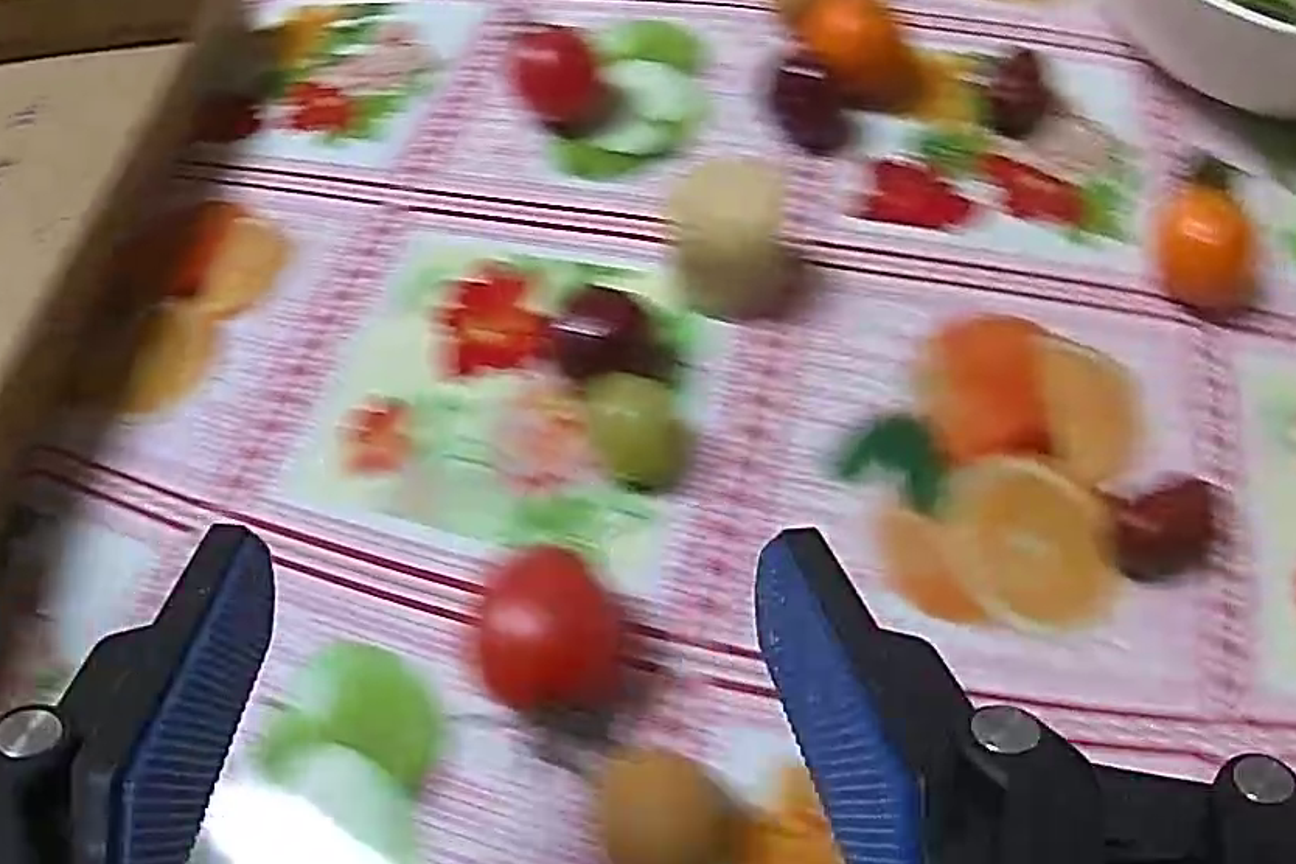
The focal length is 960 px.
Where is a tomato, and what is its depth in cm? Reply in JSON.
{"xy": [550, 627], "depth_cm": 17.1}
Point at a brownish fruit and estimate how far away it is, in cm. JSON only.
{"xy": [664, 816], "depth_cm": 15.0}
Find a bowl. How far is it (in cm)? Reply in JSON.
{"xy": [1262, 36], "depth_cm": 21.3}
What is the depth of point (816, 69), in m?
0.276
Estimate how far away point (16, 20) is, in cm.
39.3
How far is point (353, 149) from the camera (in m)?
0.322
